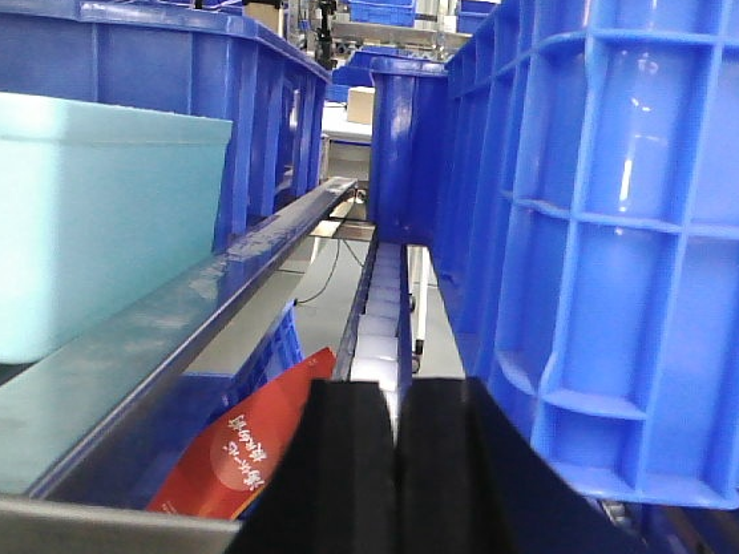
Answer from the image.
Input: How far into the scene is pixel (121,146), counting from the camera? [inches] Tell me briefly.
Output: Along the camera's viewing axis, pixel (121,146) is 11.5 in out.
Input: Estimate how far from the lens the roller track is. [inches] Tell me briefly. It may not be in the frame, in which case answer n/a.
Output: The camera is separated from the roller track by 20.1 in.
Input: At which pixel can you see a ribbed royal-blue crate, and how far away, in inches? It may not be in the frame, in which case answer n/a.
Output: (658,214), 7.3 in
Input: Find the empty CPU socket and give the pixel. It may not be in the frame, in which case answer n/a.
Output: n/a
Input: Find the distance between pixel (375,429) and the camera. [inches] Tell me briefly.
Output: Pixel (375,429) is at a depth of 3.7 in.
